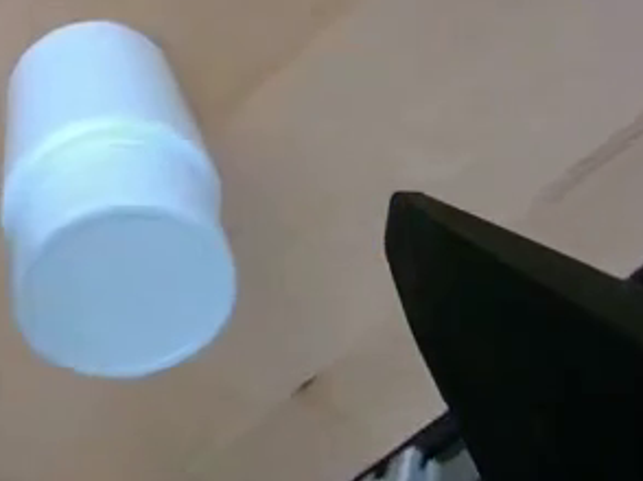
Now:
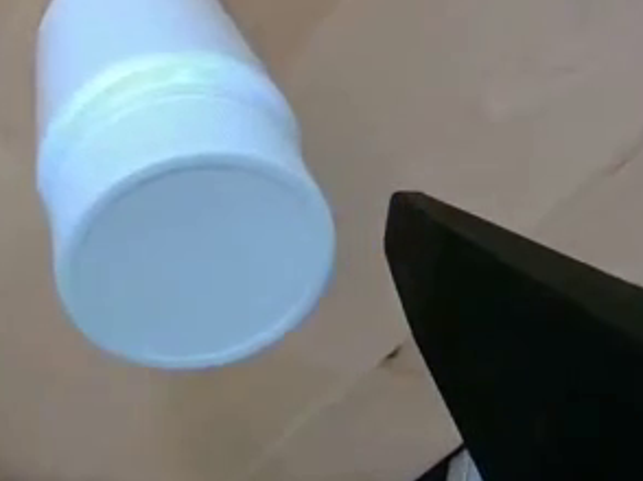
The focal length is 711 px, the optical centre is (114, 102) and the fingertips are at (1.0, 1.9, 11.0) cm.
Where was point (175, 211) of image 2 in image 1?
[114, 248]
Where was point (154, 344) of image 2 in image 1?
[91, 355]
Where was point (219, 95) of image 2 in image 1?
[159, 156]
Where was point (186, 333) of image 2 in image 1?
[118, 348]
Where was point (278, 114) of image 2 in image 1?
[205, 179]
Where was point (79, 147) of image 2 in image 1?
[41, 187]
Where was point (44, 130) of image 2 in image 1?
[11, 167]
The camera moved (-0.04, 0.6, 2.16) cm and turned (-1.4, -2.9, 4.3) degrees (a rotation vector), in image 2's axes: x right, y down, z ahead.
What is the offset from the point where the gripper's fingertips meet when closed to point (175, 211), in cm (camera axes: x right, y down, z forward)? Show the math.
Same point in image 1: (114, 248)
Lens distortion: small
Without the rotation = (114, 248) rotated by (1.4, 2.9, -4.3) degrees = (160, 228)
Parallax in y = 228 − 211 = 17 px
Pixels from centre = 228 − 102 = 126 px
Depth = (focal length × move down − pixels from centre × move ahead) / parallax = (711 × 0.6 − 126 × 2.16) / 17 = (426.6 − 272.16) / 17 = 154.44 / 17 = 9.1 cm
Right of the camera = (x − centre x) × depth / focal length = (175 − 114) × 9.1 / 711 = 0.8 cm
Down from the camera = (y − centre y) × depth / focal length = (211 − 102) × 9.1 / 711 = 1.4 cm
From the fingertips = (right, down, depth) − fingertips = (0.8, 1.4, 9.1) − (1.0, 1.9, 11.0) = (-0.2, -0.5, -1.9) cm
Between the fingers? maybe
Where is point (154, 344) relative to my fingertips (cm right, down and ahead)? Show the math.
Same point in image 1: (91, 355)
Lens distortion: small
Without the rotation = (91, 355) rotated by (1.4, 2.9, -4.3) degrees = (145, 335)
Parallax in x = 145 − 154 = -9 px, too small to triangulate
Depth by eye ≈ 9.1 cm
Right of the camera = (x − centre x) × depth / focal length = (154 − 114) × 9.1 / 711 = 0.5 cm
Down from the camera = (y − centre y) × depth / focal length = (344 − 102) × 9.1 / 711 = 3.1 cm
From the fingertips = (right, down, depth) − fingertips = (0.5, 3.1, 9.1) − (1.0, 1.9, 11.0) = (-0.5, 1.2, -1.9) cm
Between the fingers? yes
